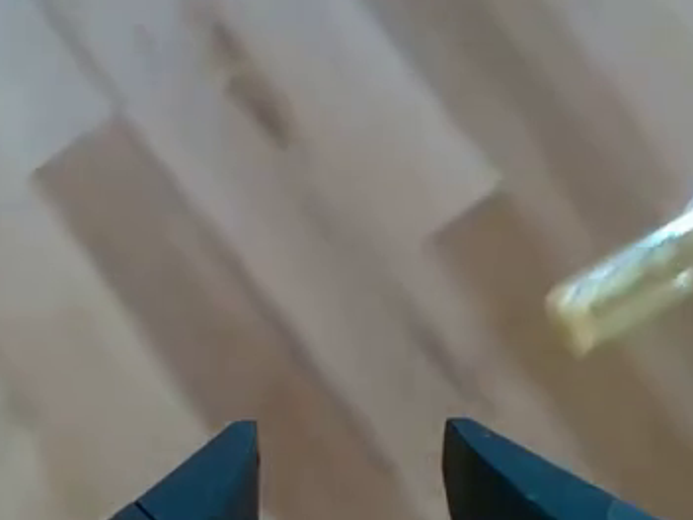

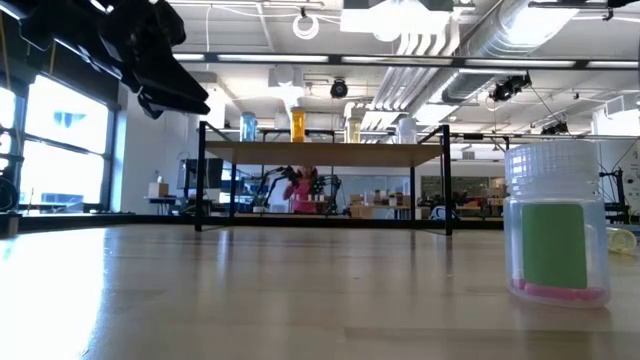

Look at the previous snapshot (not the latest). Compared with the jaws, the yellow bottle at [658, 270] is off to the right.
